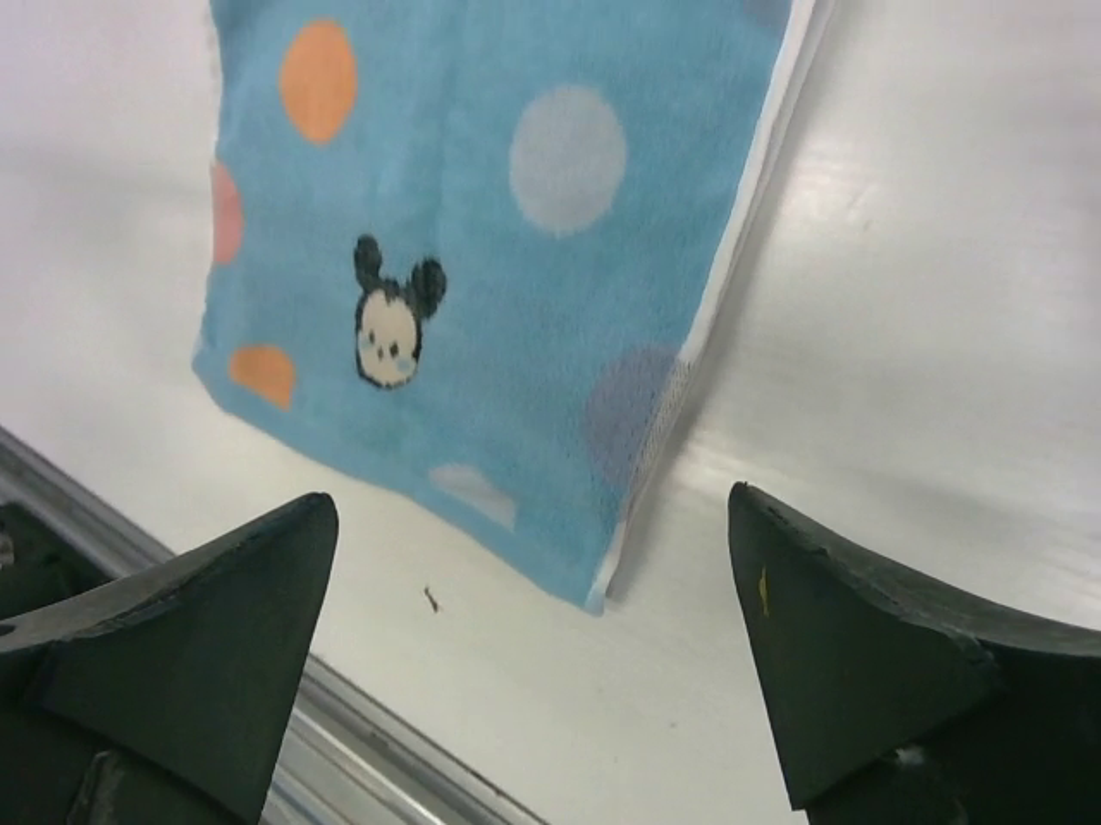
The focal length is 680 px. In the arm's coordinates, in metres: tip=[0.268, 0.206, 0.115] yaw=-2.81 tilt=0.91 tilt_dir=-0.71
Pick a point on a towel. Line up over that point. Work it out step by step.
Towel: pixel (484, 201)
Spot straight below the gripper: (680, 447)
Gap right in the image ≈ -0.074 m
Gap up in the image ≈ 0.084 m
Image right, in the arm's axes = (cos(yaw), sin(yaw)) = (cos(-2.81), sin(-2.81)) = (-0.946, -0.326)
Image up, in the arm's axes = (-sin(yaw), cos(yaw)) = (0.326, -0.946)
Move = gap right × image right + gap up × image up = -0.074 × (-0.946, -0.326) + 0.084 × (0.326, -0.946) = (0.097, -0.055) m
New position = tip + move = (0.268, 0.206) + (0.097, -0.055) = (0.365, 0.151) m
Length of the move = √(0.097² + (-0.055)²) = 0.112 m
Lined up to begin with (within 0.02 m)? 0.112 ≥ 0.02, so no
